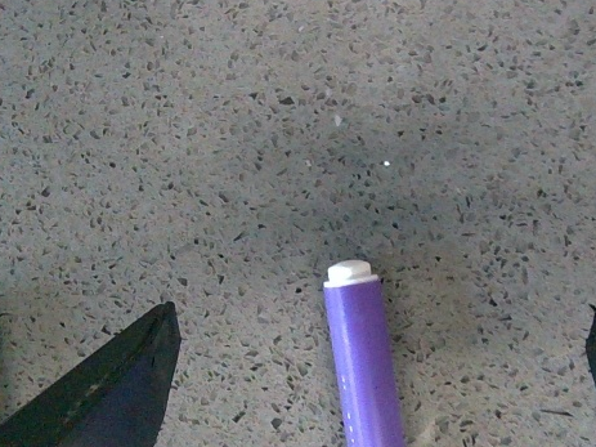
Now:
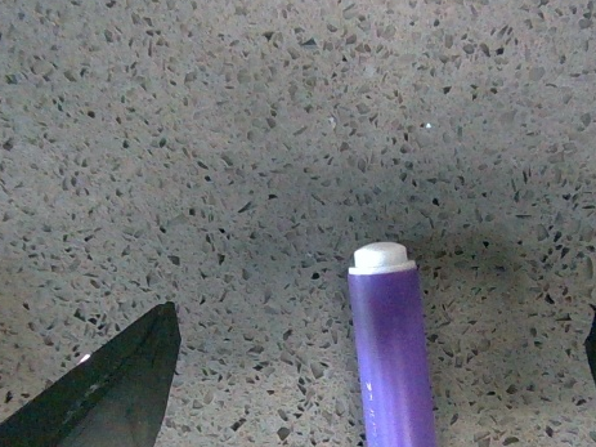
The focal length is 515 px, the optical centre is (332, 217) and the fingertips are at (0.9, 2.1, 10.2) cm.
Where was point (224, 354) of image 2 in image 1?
[225, 358]
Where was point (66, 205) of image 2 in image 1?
[93, 240]
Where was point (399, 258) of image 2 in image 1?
[365, 272]
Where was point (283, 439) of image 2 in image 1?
[276, 428]
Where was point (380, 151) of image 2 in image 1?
[348, 185]
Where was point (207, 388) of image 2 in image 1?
[212, 387]
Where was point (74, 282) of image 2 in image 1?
[101, 303]
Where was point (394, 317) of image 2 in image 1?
[361, 321]
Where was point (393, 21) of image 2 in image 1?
[354, 79]
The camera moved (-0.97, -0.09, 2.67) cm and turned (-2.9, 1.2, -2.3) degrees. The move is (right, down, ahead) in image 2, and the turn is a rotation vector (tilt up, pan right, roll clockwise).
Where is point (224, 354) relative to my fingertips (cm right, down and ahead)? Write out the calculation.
In image 1: (225, 358)
Lens distortion: small
With the camera's turn undone = (225, 358) rotated by (2.9, -1.2, 2.3) degrees = (210, 326)
Parallax in y = 326 - 354 = -28 px
Pixels from centre = 326 - 217 = 109 px
Depth = (focal length × move down - pixels from centre × move ahead) / parallax = (515 × (-0.09) - 109 × 2.67) / (-28) = (-46.35 - 291.03) / (-28) = -337.38 / (-28) = 12.0 cm
Right of the camera = (x - centre x) × depth / focal length = (224 - 332) × 12.0 / 515 = -2.5 cm
Down from the camera = (y - centre y) × depth / focal length = (354 - 217) × 12.0 / 515 = 3.2 cm
Offset = (right, down, depth) - fingertips = (-2.5, 3.2, 12.0) - (0.9, 2.1, 10.2) = (-3.4, 1.1, 1.8) cm
Is that point where the fingertips would close? no
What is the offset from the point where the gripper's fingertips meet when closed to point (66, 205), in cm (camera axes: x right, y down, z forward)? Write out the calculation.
In image 1: (93, 240)
Lens distortion: small
With the camera's turn undone = (93, 240) rotated by (2.9, -1.2, 2.3) degrees = (80, 204)
Parallax in x = 80 - 66 = 14 px
Pixels from centre = 80 - 332 = -252 px
Depth = (focal length × move right - pixels from centre × move ahead) / parallax = (515 × (-0.97) - (-252) × 2.67) / 14 = (-499.55 - (-672.84)) / 14 = 173.29 / 14 = 12.4 cm
Right of the camera = (x - centre x) × depth / focal length = (66 - 332) × 12.4 / 515 = -6.4 cm
Down from the camera = (y - centre y) × depth / focal length = (205 - 217) × 12.4 / 515 = -0.3 cm
Offset = (right, down, depth) - fingertips = (-6.4, -0.3, 12.4) - (0.9, 2.1, 10.2) = (-7.3, -2.4, 2.2) cm
Is that point where the fingertips would close? no
